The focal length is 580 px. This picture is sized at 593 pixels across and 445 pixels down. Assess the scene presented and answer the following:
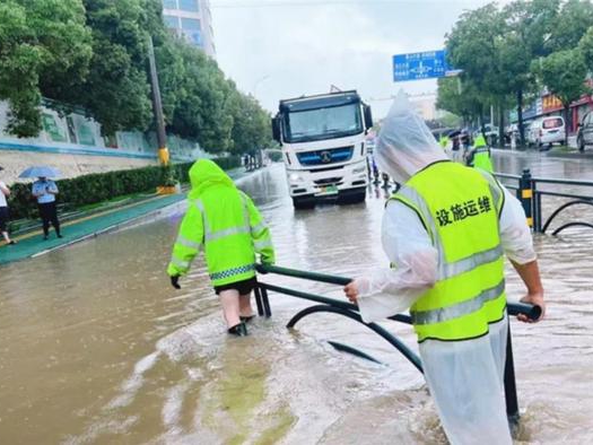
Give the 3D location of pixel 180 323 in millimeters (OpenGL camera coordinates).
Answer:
(-1150, -999, -5726)

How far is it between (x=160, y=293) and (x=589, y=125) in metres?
23.2

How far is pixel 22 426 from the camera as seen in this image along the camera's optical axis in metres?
3.70

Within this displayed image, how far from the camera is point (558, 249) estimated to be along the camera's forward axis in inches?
296

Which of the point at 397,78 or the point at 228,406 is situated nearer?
the point at 228,406

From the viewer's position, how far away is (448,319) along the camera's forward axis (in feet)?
7.11

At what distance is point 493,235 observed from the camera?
222 cm

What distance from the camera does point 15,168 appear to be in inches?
657

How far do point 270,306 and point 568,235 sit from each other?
15.8 feet

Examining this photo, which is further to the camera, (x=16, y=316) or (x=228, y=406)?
(x=16, y=316)

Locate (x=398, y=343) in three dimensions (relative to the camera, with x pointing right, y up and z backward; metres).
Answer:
(0.61, -0.73, -3.52)

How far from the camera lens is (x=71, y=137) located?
71.4ft

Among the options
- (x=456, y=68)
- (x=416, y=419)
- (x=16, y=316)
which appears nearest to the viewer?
(x=416, y=419)

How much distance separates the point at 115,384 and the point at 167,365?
45 cm

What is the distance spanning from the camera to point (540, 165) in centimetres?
2247

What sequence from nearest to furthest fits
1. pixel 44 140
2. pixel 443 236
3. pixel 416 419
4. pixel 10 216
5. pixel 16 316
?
pixel 443 236, pixel 416 419, pixel 16 316, pixel 10 216, pixel 44 140

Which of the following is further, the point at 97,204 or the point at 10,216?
the point at 97,204

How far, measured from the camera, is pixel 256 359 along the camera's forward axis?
4.48 metres

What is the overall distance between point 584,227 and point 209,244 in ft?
21.6

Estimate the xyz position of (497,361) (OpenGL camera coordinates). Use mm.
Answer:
(806, -560, -2344)

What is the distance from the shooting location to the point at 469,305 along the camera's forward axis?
2174mm

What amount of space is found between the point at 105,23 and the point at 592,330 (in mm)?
18521

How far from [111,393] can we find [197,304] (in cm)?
235
